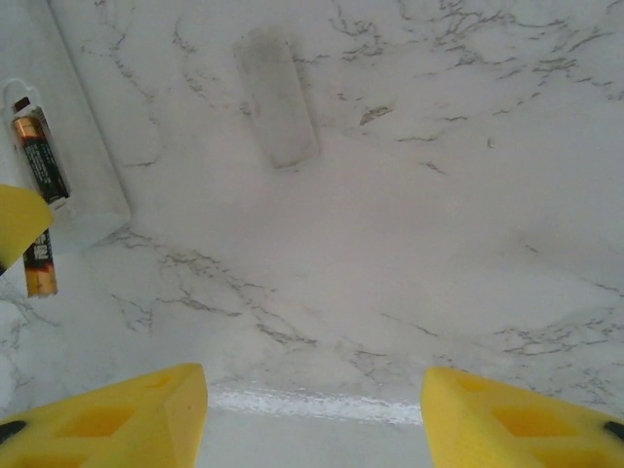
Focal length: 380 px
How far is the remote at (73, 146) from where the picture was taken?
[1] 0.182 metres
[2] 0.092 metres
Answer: 1
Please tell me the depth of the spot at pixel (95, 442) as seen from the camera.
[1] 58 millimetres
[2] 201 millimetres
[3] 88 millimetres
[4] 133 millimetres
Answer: 1
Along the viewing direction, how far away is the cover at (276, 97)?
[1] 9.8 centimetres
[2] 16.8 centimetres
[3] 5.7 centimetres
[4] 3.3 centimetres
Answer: 2
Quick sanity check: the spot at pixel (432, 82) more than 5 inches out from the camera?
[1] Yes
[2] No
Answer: 1
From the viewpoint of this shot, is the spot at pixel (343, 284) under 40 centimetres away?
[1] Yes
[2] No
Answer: 1
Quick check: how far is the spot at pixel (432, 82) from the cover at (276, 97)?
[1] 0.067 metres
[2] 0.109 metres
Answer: 1
